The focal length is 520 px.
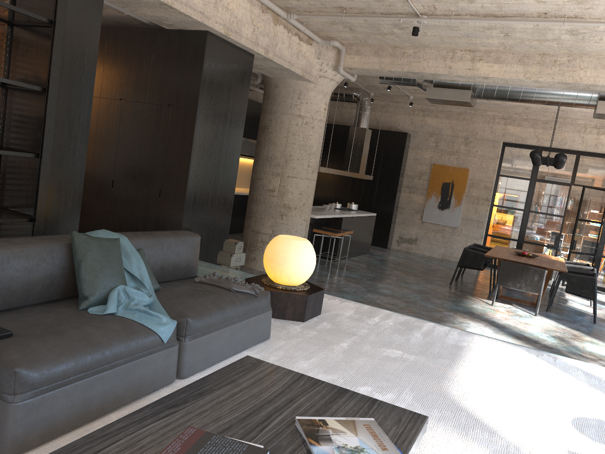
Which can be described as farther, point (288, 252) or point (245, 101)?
point (245, 101)

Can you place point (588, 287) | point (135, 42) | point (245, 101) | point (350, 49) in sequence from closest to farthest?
point (135, 42)
point (245, 101)
point (350, 49)
point (588, 287)

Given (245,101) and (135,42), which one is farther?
(245,101)

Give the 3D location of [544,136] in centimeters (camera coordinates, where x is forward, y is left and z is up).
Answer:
(1233, -569, 213)

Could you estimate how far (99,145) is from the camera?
6.40 meters

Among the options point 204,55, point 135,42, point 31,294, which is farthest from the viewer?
point 135,42

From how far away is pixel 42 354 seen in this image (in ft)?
6.93

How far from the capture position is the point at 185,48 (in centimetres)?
582

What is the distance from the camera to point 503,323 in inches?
294

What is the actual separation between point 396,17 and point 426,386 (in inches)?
171

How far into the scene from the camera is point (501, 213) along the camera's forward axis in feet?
42.7

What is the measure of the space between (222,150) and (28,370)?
4589 millimetres

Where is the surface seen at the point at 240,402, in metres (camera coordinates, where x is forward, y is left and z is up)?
(2.06, 0.24, -0.69)

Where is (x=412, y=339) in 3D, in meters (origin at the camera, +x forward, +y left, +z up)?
(4.37, -0.92, -0.93)

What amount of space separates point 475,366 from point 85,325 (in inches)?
110

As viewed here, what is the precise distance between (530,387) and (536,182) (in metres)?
10.1

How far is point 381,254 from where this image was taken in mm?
12443

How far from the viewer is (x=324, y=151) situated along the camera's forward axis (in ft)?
46.8

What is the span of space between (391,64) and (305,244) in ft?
13.9

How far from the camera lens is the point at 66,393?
217 cm

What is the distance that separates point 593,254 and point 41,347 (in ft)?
41.6

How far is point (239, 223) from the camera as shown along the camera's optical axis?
39.6ft
